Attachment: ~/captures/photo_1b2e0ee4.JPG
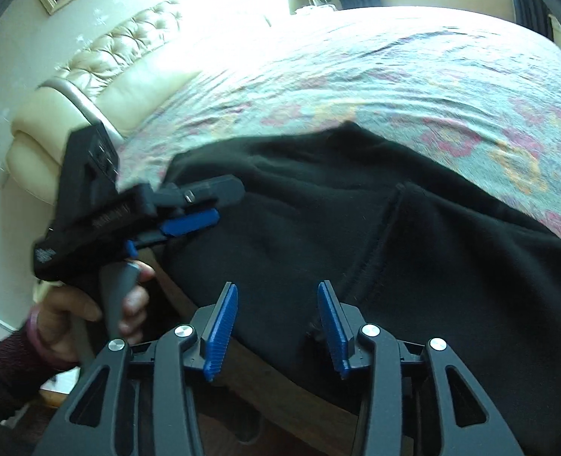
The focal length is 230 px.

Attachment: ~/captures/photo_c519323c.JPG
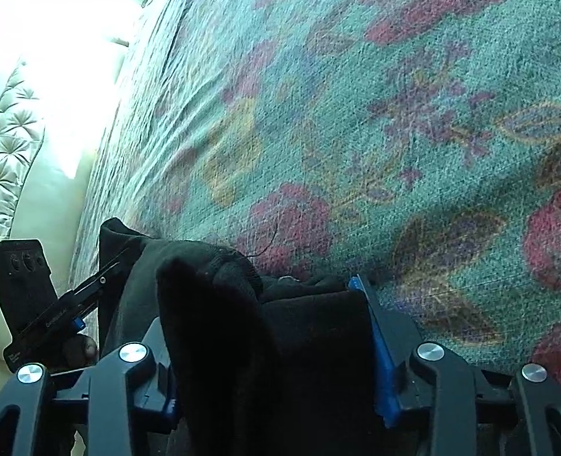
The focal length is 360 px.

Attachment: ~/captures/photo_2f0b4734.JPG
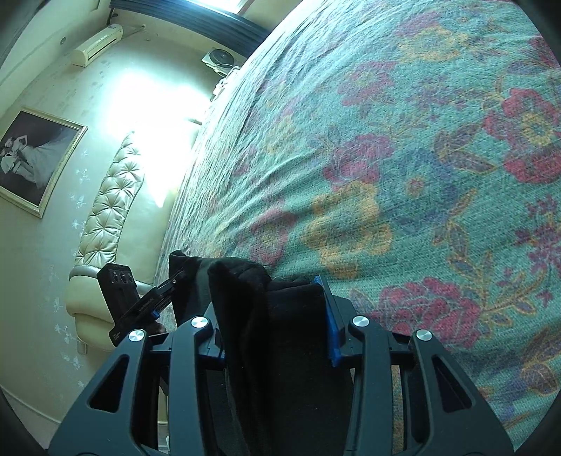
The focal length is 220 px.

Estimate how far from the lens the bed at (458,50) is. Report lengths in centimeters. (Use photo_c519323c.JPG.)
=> It's about 9.5 centimeters away.
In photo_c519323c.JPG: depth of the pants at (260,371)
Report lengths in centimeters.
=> That's 9.2 centimeters.
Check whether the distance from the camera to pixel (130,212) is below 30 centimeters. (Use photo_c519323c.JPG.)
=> No
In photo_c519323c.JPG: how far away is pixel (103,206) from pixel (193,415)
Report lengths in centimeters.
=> Around 78.3 centimeters, point to point.
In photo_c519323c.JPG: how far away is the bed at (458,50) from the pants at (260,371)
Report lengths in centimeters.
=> It's about 11.4 centimeters.
